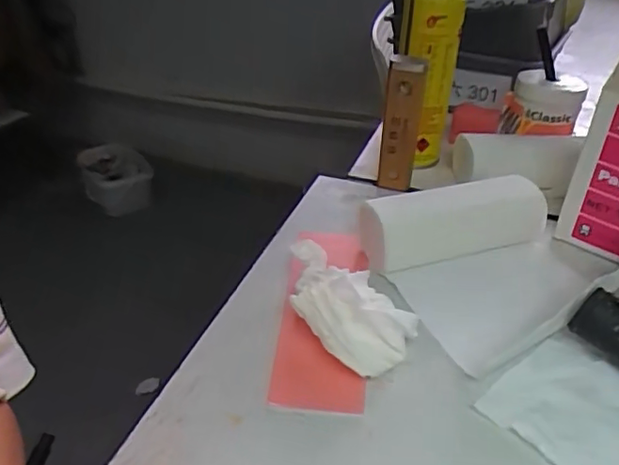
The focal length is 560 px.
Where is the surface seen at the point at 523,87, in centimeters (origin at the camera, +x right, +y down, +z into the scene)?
(16.7, -11.3, 43.6)

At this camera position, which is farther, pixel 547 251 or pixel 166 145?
pixel 166 145

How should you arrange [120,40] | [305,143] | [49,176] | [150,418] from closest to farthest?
[150,418]
[120,40]
[305,143]
[49,176]

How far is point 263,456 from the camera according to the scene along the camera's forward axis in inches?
9.70

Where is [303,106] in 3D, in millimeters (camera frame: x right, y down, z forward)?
(-16, -319, 1419)

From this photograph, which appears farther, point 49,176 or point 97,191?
point 49,176

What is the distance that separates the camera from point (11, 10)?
1.340 meters

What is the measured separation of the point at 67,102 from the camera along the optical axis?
1.475 m

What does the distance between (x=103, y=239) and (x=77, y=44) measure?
628mm

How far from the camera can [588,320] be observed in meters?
0.278

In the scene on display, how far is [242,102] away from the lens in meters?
1.472

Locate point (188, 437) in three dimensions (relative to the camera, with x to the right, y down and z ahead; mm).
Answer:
(-54, 92, 251)

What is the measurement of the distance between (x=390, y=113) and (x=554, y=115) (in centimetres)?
13.3

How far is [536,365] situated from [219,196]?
1466 millimetres

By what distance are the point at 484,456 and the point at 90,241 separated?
1735mm

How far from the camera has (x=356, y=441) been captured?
0.830ft

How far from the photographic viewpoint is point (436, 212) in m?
0.336

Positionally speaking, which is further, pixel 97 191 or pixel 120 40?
pixel 97 191

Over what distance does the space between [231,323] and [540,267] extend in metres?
0.195

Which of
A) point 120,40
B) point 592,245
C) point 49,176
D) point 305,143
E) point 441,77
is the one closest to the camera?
point 592,245

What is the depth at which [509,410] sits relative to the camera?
264 mm

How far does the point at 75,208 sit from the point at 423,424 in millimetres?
1714

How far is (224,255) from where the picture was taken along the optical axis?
5.830ft
